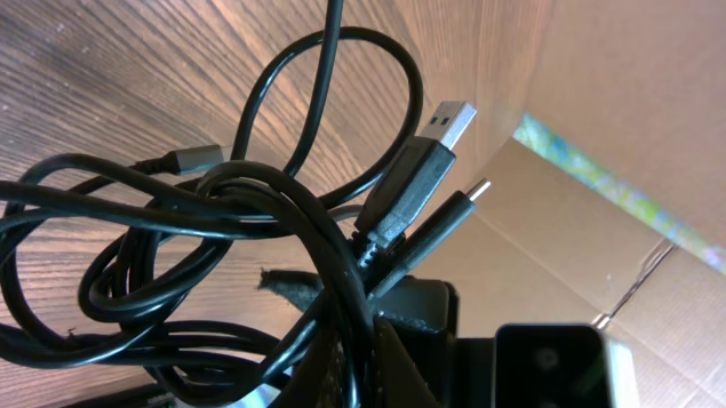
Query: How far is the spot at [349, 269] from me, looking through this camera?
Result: 9.0 centimeters
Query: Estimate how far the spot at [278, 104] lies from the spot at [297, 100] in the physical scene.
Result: 1.9 centimeters
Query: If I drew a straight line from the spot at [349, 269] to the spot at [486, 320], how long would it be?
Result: 87.0 centimeters
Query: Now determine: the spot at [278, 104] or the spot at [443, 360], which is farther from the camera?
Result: the spot at [278, 104]
